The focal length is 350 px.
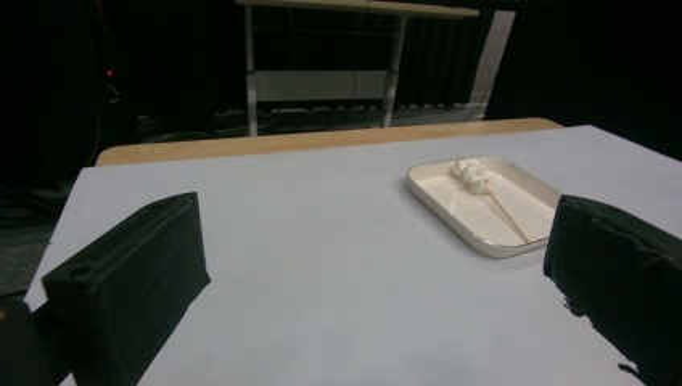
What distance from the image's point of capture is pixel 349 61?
2.120 m

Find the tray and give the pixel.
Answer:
[451, 211]

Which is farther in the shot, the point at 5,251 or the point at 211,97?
the point at 211,97

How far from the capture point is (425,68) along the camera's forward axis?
2.478 metres

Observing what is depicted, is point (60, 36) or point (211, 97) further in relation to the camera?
point (211, 97)

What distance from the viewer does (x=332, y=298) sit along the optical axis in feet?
0.839

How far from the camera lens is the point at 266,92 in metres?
1.790

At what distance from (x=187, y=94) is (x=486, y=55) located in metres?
2.193

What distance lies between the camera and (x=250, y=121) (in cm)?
175.8

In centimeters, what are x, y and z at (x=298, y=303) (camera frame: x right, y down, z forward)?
(-3.0, 7.8, 24.9)

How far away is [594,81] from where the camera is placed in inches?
41.23

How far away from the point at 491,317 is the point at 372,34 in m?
2.099

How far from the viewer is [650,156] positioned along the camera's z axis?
1.791 feet

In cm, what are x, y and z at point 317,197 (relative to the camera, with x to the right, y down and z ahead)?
(-2.5, 0.4, 36.9)

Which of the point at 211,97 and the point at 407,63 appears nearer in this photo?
the point at 211,97

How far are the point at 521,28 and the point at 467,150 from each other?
1130 mm

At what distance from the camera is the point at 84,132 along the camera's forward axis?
1.300 meters
